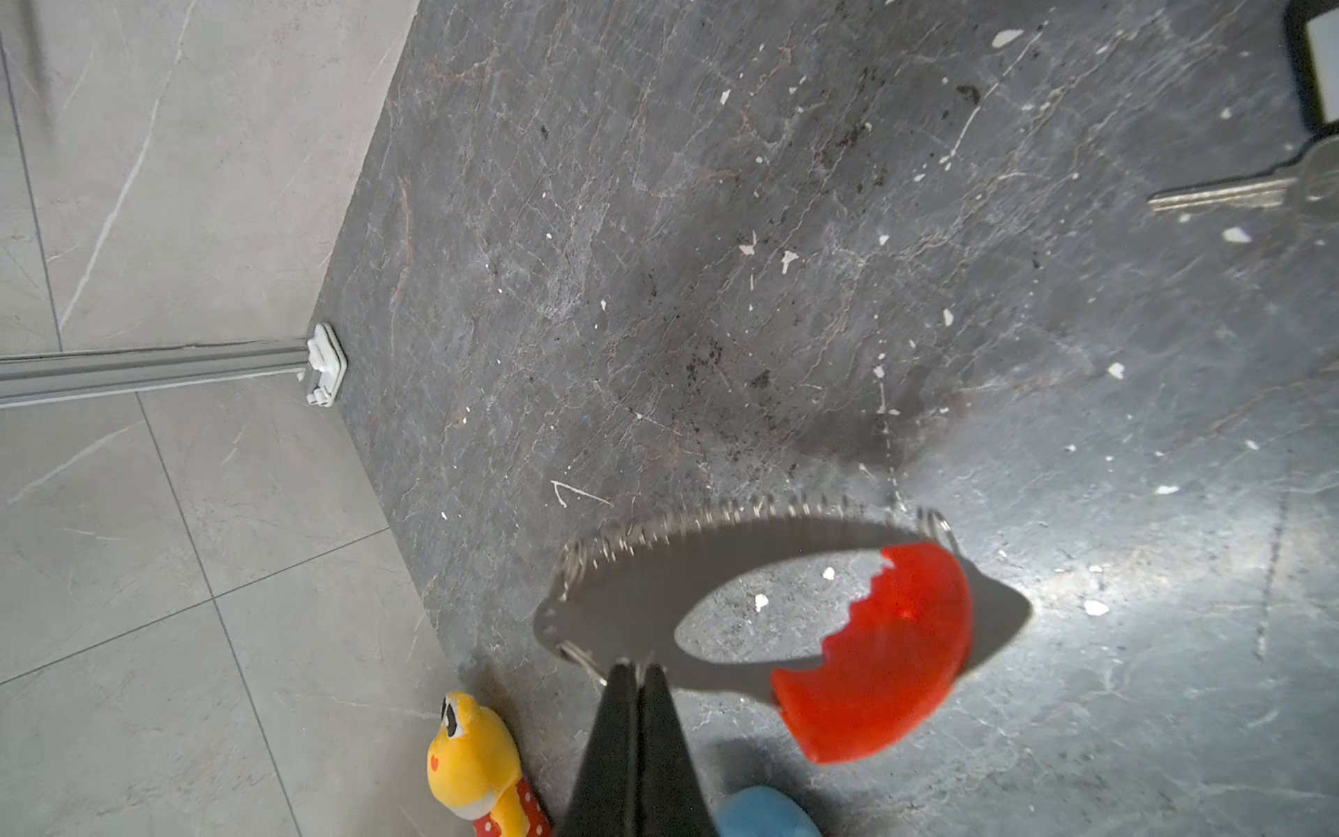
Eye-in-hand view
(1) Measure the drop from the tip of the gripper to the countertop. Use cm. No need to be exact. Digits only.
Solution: 20
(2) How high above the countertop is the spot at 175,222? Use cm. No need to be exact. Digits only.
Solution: 13
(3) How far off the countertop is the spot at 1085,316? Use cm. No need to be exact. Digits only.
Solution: 0
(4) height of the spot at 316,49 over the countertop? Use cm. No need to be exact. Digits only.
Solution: 5
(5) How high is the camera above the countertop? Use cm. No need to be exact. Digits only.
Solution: 26
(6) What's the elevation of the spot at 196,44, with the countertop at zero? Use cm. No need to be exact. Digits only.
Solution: 12
